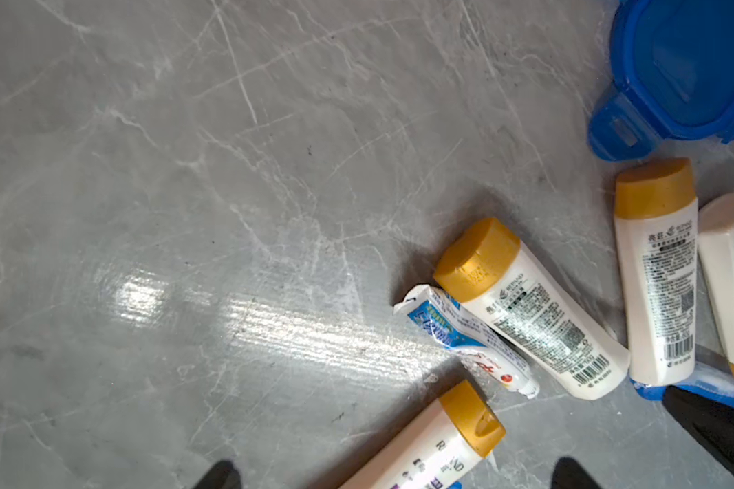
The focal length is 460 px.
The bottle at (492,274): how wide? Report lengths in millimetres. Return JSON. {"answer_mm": 36}
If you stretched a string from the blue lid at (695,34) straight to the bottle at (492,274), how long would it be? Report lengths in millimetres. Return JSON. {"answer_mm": 144}
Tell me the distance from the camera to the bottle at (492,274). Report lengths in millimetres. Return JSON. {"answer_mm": 216}
